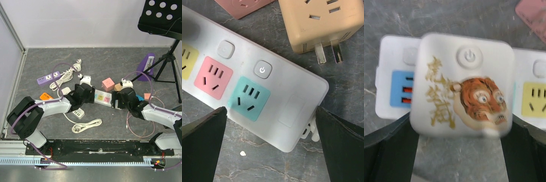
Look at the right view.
Tell me: the tiger-faced plug located at (466, 83) or the point at (372, 20), which is nearer the camera?
Options: the point at (372, 20) | the tiger-faced plug located at (466, 83)
the tiger-faced plug located at (466, 83)
What's the distance to the point at (465, 158) from the camera position?
Options: 0.021m | 0.090m | 0.186m | 0.043m
0.186m
What is the distance between the camera and the point at (435, 93)?
Options: 0.092m | 0.044m
0.092m
Find the distance between the point at (505, 77) and the camera.
Options: 0.026m | 0.049m | 0.095m | 0.182m
0.095m
In this picture, how far from the camera is the point at (537, 126)?
Options: 0.048m | 0.158m | 0.087m
0.158m
